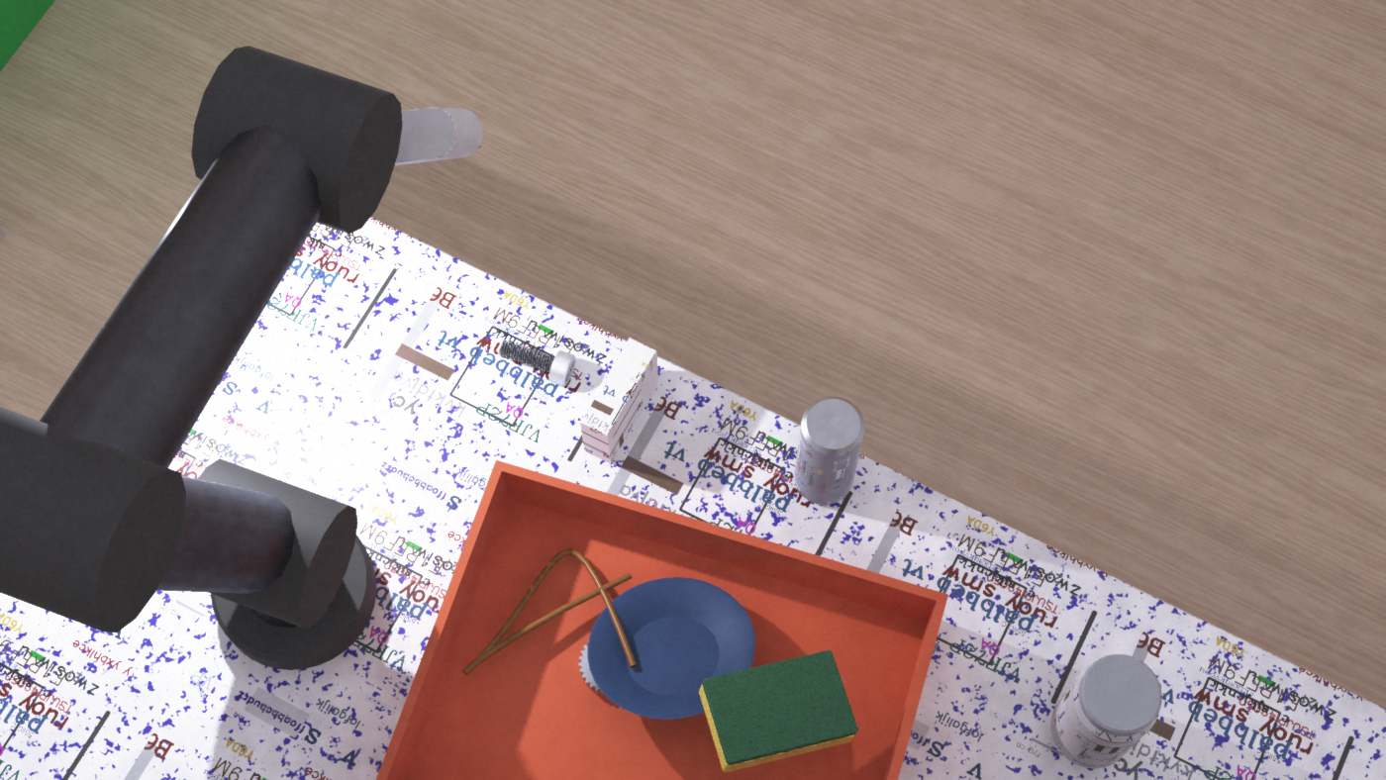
The camera sees the sponge at <777, 711> at a depth of 5.1 ft.
A string stretched from the jar at <1106, 711> to the sponge at <777, 711> would measure 0.9 ft.
The estimated depth of pixel <753, 740> from the camera is 5.1 ft.
The range from the camera to the box at <620, 401> is 5.5 ft.
Ranking the can at <829, 449> and pixel <1072, 163> by depth, the farther comes out as pixel <1072, 163>.
The camera sees the jar at <1106, 711> at a depth of 5.0 ft.
For pixel <800, 773> versus pixel <105, 455>, the deeper object is pixel <800, 773>.
